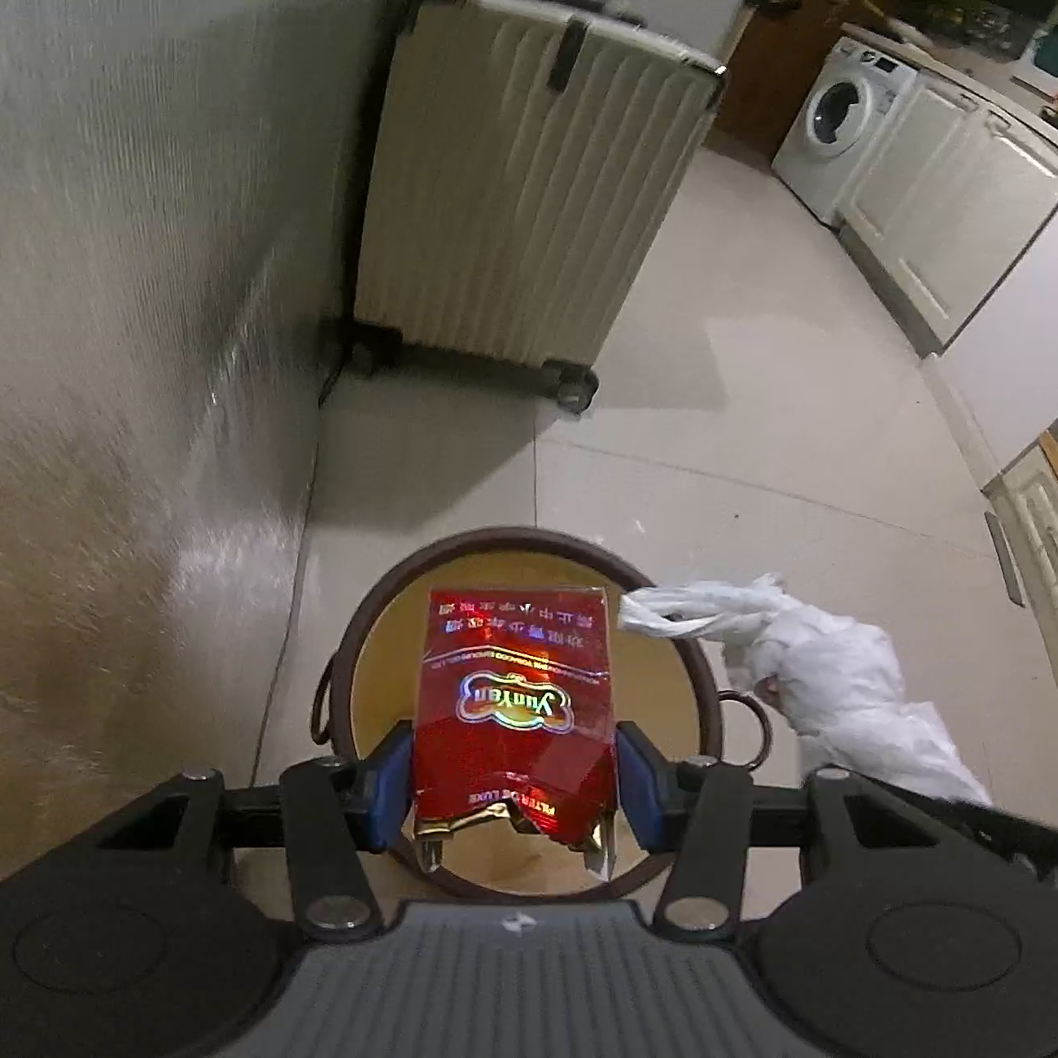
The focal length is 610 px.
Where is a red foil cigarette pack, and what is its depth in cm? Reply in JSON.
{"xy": [516, 692], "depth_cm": 14.7}
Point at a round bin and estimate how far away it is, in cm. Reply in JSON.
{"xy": [387, 603], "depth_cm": 36.1}
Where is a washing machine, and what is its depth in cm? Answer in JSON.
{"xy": [841, 122], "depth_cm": 155.1}
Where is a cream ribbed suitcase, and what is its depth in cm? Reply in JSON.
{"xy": [518, 187], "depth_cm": 55.6}
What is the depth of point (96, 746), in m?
0.185
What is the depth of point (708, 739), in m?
0.370
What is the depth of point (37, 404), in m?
0.117
